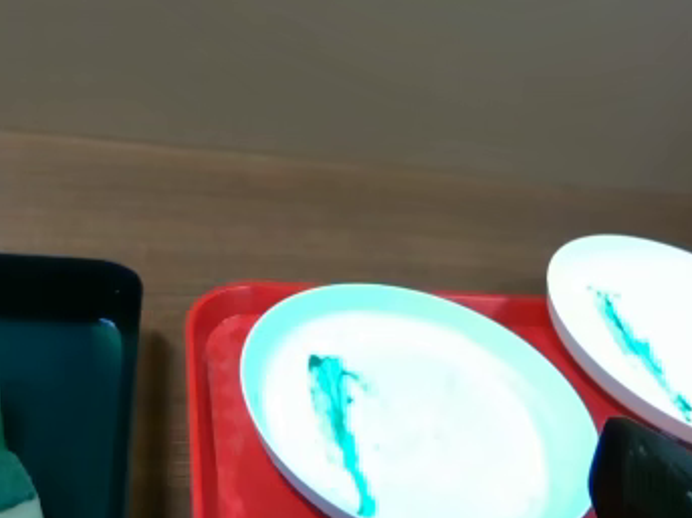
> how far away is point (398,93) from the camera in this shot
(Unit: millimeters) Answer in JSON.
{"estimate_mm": 625}
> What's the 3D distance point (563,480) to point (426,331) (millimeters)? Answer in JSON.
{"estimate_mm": 117}
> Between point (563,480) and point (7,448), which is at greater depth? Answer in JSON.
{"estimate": "point (563,480)"}
